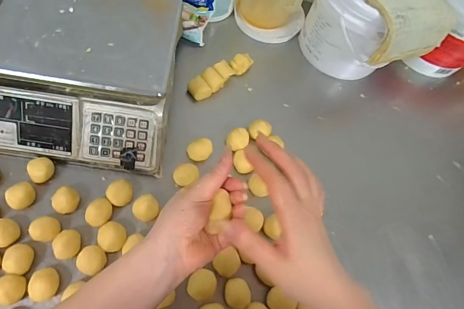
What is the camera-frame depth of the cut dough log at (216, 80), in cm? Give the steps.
Opposite edges: (190, 95), (249, 56)
Physical size across the line of sight ≈ 14.8 cm
Size in pixels = √((249 - 190)² + (95 - 56)²) = 71 px
Focal length ≈ 340 px
Depth = focal length · physical size / size in pixels = 340 · 14.8 / 71 = 70.9 cm
